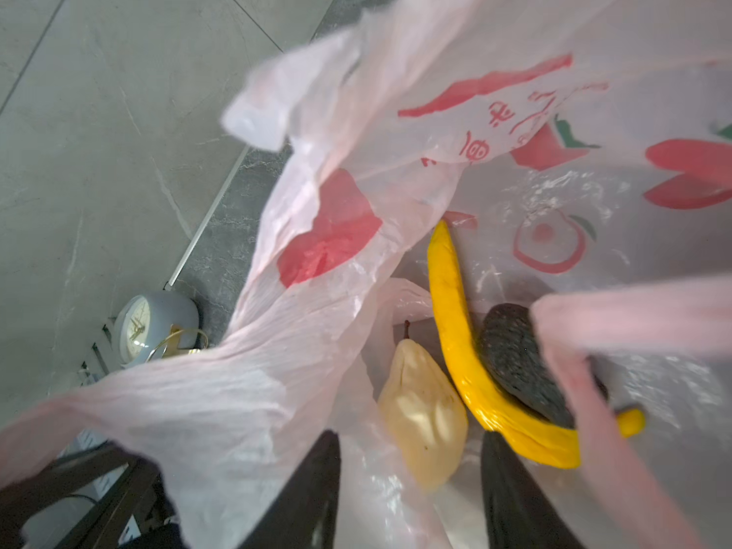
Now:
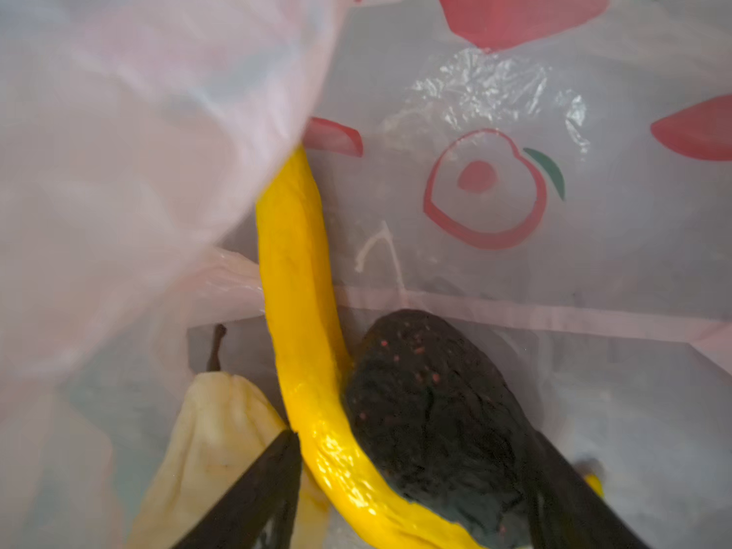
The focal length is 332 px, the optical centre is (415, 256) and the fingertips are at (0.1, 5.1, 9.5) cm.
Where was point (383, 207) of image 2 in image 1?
[491, 255]
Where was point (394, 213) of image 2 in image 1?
[497, 258]
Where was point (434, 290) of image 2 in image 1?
[523, 299]
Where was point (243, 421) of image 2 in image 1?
[424, 361]
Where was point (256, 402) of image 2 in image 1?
[428, 356]
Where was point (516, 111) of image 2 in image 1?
[561, 197]
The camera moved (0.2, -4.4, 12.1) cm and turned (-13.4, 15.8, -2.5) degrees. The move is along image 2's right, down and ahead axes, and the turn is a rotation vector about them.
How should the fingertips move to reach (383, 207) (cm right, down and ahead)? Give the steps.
Match in image 1: (491, 255)
Lens distortion: small, but non-square pixels can throw off triangulation
Depth: about 14.7 cm
Right of the camera: about -1.4 cm
Down from the camera: about -2.0 cm
From the fingertips = (right, down, depth) - fingertips = (-1.4, -2.0, 14.7) - (0.1, 5.1, 9.5) = (-1.5, -7.1, 5.2) cm
Between the fingers? no
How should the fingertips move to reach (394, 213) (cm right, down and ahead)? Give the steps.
Match in image 1: (497, 258)
Lens distortion: small, but non-square pixels can throw off triangulation
Depth: about 14.6 cm
Right of the camera: about -0.9 cm
Down from the camera: about -1.7 cm
From the fingertips = (right, down, depth) - fingertips = (-0.9, -1.7, 14.6) - (0.1, 5.1, 9.5) = (-1.0, -6.8, 5.1) cm
Between the fingers? no
